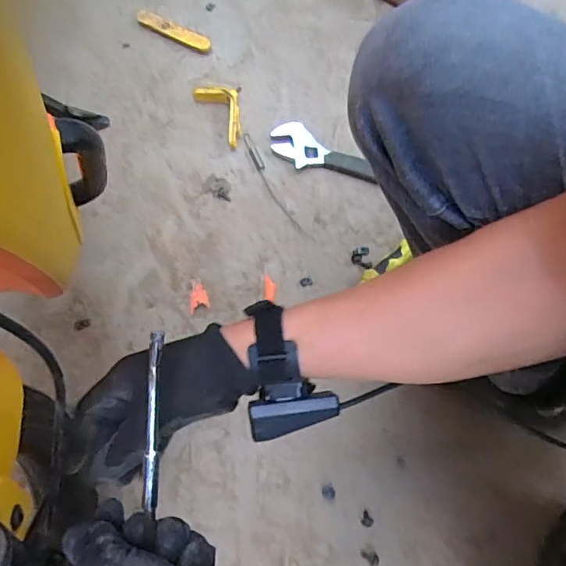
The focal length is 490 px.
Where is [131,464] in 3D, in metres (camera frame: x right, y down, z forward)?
(-0.109, 0.130, 0.351)

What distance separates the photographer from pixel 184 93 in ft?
2.655

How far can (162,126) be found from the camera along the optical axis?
793mm

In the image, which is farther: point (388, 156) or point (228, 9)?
point (228, 9)

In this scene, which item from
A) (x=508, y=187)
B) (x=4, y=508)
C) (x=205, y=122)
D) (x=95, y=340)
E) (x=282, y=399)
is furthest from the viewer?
(x=205, y=122)

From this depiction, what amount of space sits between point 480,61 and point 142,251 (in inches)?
21.06

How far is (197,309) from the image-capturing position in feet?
2.206

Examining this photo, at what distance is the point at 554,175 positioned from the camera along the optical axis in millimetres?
314

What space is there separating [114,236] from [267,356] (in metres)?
0.459

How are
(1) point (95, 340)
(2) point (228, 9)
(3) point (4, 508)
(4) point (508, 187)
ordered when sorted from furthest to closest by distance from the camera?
(2) point (228, 9)
(1) point (95, 340)
(4) point (508, 187)
(3) point (4, 508)

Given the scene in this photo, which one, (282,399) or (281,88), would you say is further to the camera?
(281,88)

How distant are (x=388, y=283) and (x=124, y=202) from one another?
53.3cm

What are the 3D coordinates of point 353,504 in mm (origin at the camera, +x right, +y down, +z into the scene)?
(83, 263, 589)

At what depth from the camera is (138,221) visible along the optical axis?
0.733 metres

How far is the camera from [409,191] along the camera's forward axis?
347 millimetres

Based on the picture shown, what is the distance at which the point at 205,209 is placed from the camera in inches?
28.90

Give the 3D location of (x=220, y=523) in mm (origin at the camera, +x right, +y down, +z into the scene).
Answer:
(-73, 280, 575)

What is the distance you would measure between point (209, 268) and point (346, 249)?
19.9 cm

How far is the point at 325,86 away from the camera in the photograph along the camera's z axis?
0.845m

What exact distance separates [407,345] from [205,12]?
81.9 cm

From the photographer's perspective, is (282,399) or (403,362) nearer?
(403,362)

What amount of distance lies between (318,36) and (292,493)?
0.749 metres

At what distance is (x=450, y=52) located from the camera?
29.2 centimetres
